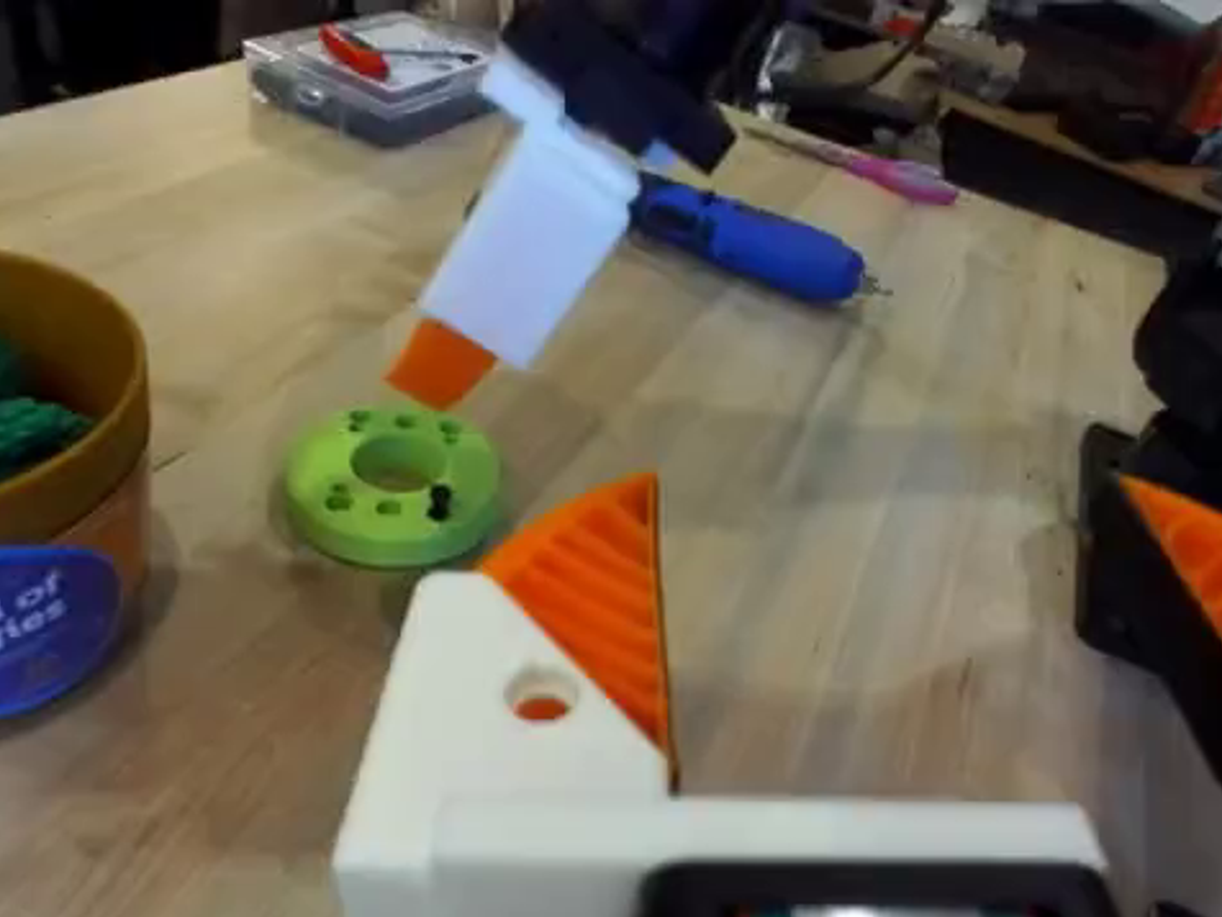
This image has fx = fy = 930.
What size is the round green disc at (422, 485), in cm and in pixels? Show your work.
True size ~ 8.3 cm
Edges: (286, 485), (499, 485)
Size in the image = 499 - 286 = 213 px
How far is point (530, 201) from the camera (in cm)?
27.1
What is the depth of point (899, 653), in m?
0.39
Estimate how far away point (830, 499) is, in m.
0.47
